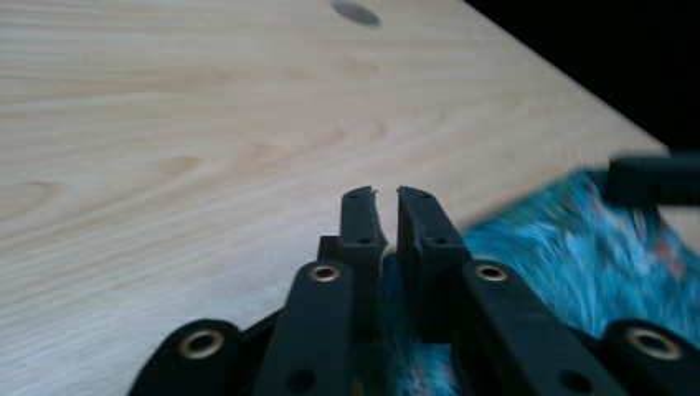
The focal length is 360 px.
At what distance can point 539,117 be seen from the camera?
32.5 cm

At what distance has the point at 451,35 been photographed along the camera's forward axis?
0.396 meters

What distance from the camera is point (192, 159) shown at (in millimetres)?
159

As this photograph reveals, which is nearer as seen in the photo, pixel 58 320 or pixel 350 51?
pixel 58 320

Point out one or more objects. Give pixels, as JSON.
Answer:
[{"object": "cloth", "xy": [560, 254]}]

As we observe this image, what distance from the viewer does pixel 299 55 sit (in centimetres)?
25.3

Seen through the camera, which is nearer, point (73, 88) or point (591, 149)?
point (73, 88)

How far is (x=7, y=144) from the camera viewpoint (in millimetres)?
134

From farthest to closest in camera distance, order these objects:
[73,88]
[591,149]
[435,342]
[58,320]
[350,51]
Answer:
1. [591,149]
2. [350,51]
3. [73,88]
4. [58,320]
5. [435,342]

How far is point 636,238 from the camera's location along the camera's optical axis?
173 mm

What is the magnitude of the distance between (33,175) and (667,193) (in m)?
0.270

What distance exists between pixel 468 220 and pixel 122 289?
161mm

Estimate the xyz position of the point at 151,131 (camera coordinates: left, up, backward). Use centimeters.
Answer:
(9.1, 3.1, -16.2)

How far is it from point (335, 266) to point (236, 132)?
5.01 inches

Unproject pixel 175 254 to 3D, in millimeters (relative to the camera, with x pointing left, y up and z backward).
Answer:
(63, -20, -128)

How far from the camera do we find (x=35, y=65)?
6.47 inches

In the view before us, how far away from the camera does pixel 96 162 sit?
0.466 ft

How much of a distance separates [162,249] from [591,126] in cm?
39.8
